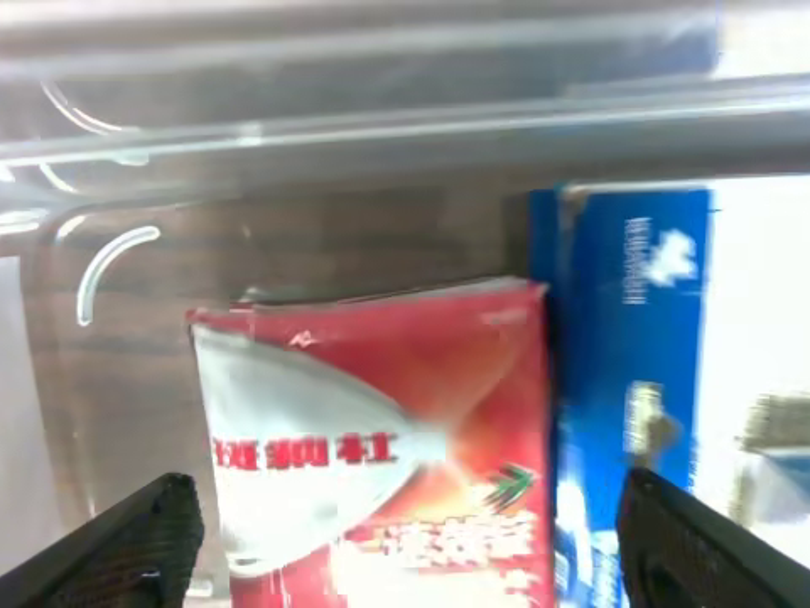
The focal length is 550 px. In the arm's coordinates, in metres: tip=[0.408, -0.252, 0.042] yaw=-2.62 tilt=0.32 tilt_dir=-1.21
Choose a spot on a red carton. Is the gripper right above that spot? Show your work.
Red carton: at (378, 396)
Spot straight below the gripper: (389, 477)
Gap right in the picture ≈ -0.001 m
Gap up in the picture ≈ 0.016 m
Picture right, in the arm's axes = (cos(yaw), sin(yaw)) = (cos(-2.62), sin(-2.62)) = (-0.867, -0.498)
Picture up, in the arm's axes = (-sin(yaw), cos(yaw)) = (0.498, -0.867)
Move = gap right * picture right + gap up * picture up = -0.001 * (-0.867, -0.498) + 0.016 * (0.498, -0.867) = (0.009, -0.013) m
Target = tip + move = (0.408, -0.252) + (0.009, -0.013) = (0.417, -0.265) m
Length of the move = sqrt(0.009^2 + (-0.013)^2) = 0.016 m
Lined up (within 0.02 m)? 0.016 < 0.02, so yes
